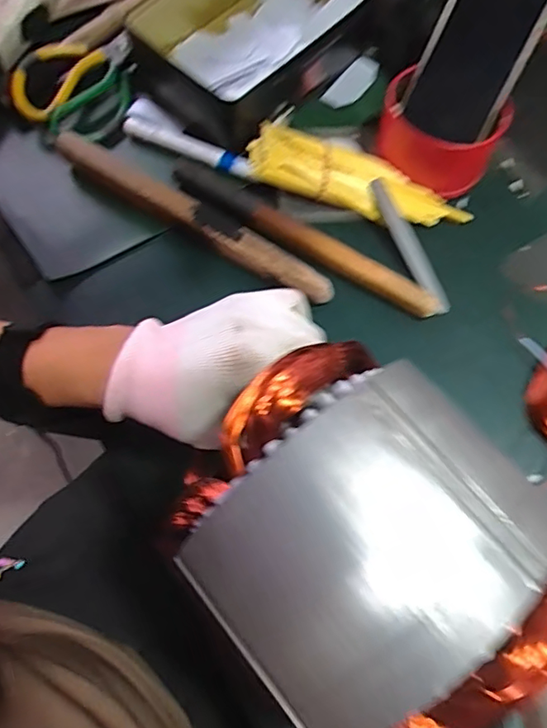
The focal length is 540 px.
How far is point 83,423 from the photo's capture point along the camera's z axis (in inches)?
14.94

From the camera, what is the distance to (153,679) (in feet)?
1.458

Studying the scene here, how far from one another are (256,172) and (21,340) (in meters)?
0.262

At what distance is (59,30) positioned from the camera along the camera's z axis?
1.828 ft

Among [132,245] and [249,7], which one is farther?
[249,7]

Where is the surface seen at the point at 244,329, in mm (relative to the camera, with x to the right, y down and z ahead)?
(-16, -19, 292)

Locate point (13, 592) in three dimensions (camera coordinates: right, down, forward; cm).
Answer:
(-24.0, 21.1, 49.8)

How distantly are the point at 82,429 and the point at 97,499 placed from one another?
0.710ft

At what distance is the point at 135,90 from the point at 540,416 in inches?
18.52

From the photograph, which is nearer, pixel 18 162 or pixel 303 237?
pixel 303 237

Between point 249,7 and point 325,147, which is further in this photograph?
point 249,7

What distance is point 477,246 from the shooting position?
0.483 metres

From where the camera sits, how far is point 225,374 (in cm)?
28.3

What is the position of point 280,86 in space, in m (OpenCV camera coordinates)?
(0.006, -0.245, 0.474)

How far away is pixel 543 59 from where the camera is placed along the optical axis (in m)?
0.568

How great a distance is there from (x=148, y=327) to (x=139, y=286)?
17.2 centimetres

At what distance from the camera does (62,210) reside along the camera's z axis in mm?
483

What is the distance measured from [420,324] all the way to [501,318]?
7.4 cm

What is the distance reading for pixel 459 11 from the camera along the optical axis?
454 millimetres

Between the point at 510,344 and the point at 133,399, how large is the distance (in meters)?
0.316

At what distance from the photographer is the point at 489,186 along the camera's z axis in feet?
1.662

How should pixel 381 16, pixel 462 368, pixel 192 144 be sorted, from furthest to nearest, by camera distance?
1. pixel 381 16
2. pixel 192 144
3. pixel 462 368

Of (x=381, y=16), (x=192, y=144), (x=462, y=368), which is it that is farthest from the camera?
(x=381, y=16)
